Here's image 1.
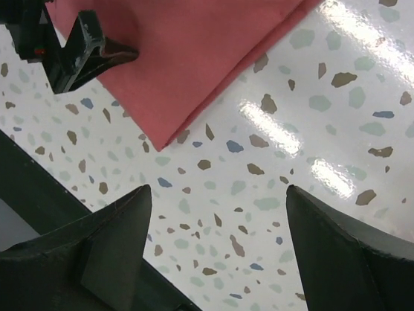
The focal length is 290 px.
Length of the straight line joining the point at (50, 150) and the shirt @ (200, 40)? 27.3 cm
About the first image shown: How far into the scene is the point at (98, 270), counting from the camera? 8.6 cm
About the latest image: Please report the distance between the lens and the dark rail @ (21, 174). 44.7 cm
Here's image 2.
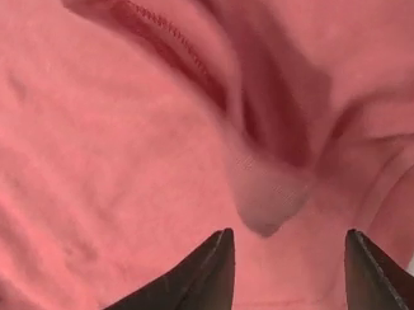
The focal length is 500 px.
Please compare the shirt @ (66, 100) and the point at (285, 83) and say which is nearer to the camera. the point at (285, 83)
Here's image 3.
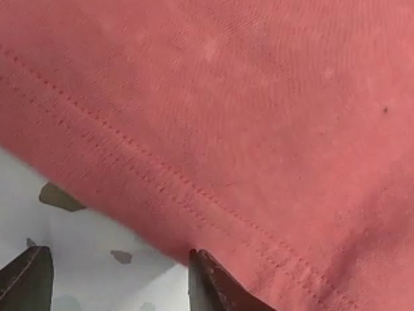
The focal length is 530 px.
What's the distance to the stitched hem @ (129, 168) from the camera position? 14.1 cm
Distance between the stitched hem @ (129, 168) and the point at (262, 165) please 3.8 cm
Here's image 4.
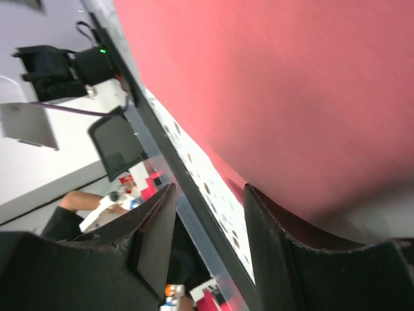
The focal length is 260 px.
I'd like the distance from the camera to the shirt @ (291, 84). 8.6 cm
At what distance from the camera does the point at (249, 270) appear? 29.4 cm
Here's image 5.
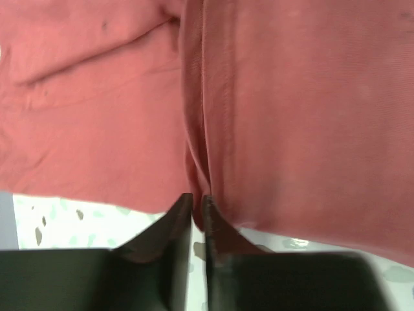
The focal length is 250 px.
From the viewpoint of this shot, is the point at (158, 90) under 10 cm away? no
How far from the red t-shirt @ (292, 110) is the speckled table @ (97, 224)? 19.8 cm
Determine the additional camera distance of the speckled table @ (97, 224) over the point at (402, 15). 11.6 cm
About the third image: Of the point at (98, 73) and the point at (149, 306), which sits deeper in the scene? the point at (149, 306)
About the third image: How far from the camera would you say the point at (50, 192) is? 13.9 cm
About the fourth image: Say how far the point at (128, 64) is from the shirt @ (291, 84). 38.1 cm
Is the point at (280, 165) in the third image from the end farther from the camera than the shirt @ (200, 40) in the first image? no
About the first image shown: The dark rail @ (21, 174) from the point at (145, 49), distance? 29.8 cm
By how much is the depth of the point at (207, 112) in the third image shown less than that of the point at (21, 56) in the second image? 9.0 cm
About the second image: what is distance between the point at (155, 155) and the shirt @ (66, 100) 4.7 cm
